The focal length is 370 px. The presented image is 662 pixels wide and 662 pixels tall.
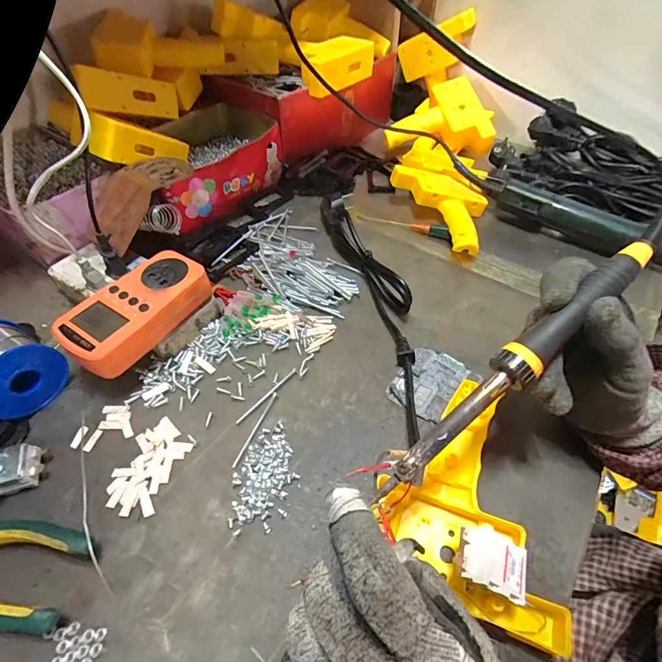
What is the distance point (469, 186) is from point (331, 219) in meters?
0.20

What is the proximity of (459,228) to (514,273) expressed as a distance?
85mm

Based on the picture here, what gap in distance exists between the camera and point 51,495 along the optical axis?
0.927ft

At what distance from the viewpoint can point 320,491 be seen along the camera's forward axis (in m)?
0.28

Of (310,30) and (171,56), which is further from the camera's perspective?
(310,30)

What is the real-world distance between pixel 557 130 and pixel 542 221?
0.23m

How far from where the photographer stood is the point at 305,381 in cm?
34.9

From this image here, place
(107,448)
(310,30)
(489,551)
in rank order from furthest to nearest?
(310,30) → (107,448) → (489,551)

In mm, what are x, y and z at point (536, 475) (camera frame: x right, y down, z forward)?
(161, 113, 291)

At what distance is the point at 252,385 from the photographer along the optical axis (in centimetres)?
34.3

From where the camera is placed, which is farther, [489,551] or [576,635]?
[576,635]

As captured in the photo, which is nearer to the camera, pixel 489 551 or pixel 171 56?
pixel 489 551

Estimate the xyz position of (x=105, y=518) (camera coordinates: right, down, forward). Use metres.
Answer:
(-0.165, 0.137, 0.272)

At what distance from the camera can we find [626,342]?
0.683ft

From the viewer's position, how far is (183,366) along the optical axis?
1.161ft

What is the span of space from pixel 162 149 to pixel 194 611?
0.48 m

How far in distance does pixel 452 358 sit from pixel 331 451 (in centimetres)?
14.8

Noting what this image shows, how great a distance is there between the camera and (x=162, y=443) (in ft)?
1.00

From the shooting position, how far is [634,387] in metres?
0.22

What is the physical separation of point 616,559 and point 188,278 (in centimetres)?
49.1

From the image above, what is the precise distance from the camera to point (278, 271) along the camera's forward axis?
433 millimetres

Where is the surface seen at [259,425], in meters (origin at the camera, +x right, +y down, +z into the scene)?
(-0.061, 0.081, 0.317)

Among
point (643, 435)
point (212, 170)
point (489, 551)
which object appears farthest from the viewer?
point (212, 170)
